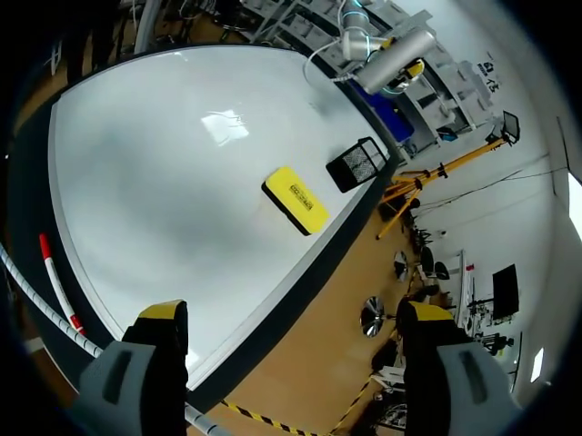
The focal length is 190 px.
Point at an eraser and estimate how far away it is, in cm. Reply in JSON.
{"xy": [296, 200], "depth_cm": 28.1}
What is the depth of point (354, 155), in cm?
34.0
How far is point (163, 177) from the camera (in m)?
0.202
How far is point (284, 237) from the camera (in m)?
0.282
